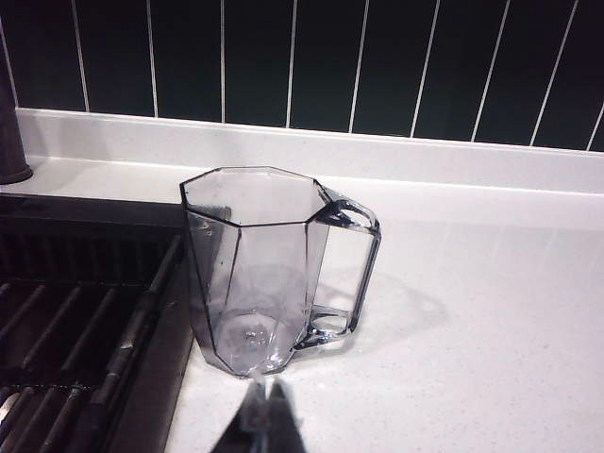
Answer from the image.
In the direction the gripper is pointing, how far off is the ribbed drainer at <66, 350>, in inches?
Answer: 6.7 inches or so.
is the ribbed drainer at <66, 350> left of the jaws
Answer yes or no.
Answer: Yes.
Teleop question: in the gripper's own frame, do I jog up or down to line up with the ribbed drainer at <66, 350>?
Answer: Move the gripper down.
